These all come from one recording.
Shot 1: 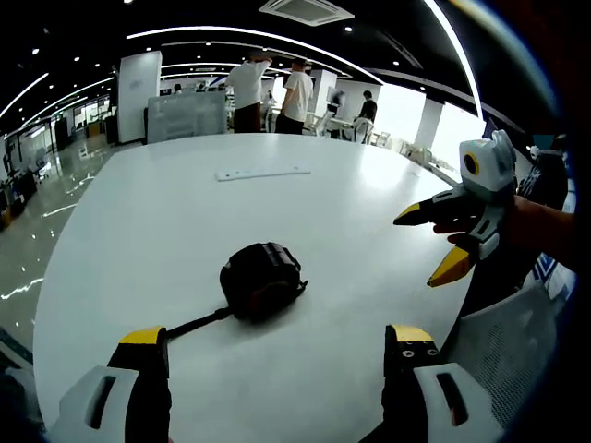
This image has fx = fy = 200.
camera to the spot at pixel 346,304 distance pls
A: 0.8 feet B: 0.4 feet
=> A
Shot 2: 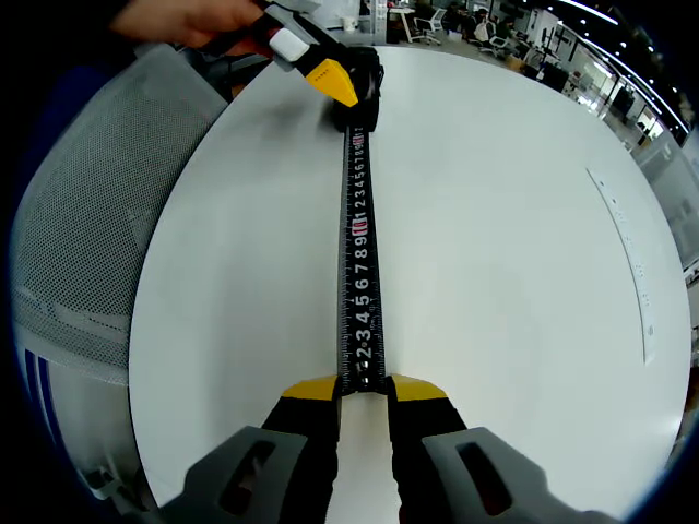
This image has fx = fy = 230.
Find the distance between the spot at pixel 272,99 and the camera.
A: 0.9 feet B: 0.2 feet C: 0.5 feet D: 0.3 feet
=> A
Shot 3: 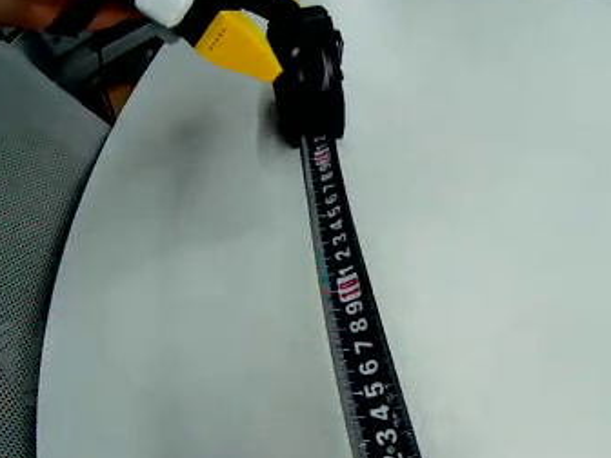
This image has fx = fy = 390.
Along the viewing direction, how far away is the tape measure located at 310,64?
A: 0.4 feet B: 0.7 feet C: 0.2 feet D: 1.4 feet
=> B
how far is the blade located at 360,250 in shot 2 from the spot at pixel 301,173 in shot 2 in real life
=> 0.3 feet
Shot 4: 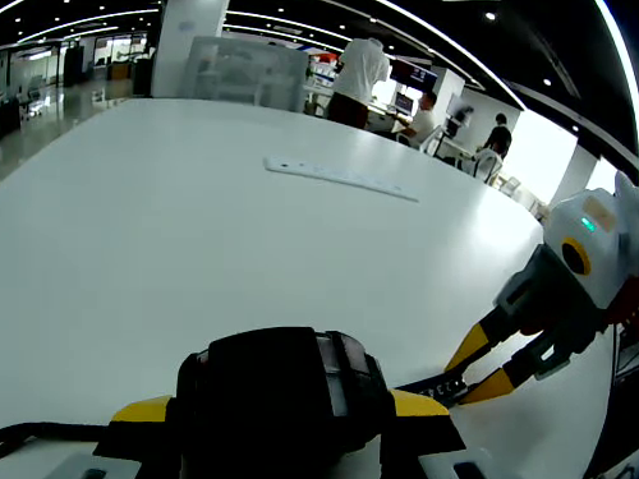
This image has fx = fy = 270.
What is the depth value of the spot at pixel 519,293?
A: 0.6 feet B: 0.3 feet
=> A
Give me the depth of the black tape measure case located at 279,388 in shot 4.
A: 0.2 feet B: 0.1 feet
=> A
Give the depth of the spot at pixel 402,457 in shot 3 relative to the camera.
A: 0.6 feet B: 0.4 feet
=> B
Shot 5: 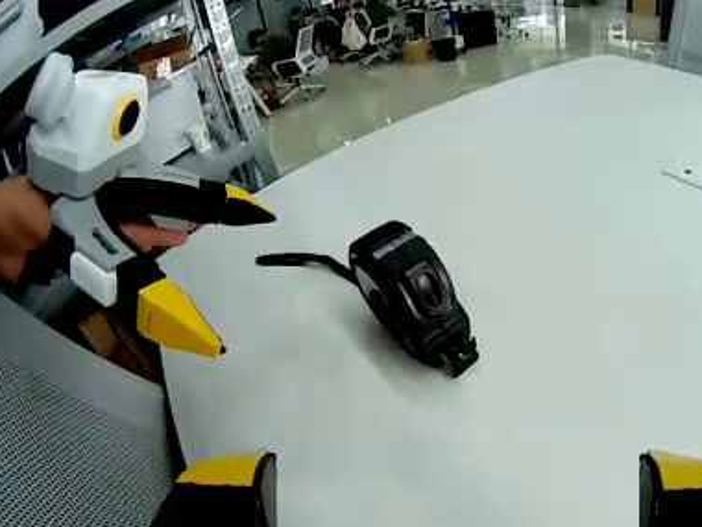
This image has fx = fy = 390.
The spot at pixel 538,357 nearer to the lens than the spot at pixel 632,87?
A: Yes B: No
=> A
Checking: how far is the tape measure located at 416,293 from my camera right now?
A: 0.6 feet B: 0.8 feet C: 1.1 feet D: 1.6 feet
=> B
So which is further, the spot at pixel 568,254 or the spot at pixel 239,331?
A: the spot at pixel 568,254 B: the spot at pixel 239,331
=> B
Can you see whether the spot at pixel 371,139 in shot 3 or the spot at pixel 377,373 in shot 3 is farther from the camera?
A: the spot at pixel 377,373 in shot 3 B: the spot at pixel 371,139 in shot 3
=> B
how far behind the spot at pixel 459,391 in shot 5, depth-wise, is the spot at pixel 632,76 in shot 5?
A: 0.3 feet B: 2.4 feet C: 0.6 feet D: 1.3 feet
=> D
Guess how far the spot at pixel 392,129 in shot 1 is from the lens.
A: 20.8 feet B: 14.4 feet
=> B
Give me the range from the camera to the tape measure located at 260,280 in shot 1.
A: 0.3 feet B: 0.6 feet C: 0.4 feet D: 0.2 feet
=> B
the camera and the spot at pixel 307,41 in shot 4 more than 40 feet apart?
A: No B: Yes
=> A
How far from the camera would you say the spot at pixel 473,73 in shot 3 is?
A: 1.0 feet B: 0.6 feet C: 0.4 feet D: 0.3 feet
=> A
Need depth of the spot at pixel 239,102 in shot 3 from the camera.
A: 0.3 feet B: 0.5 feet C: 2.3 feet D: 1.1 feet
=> D
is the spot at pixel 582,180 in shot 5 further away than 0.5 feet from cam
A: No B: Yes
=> B
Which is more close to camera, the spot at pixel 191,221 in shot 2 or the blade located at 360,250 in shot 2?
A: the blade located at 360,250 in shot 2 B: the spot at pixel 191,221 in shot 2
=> A
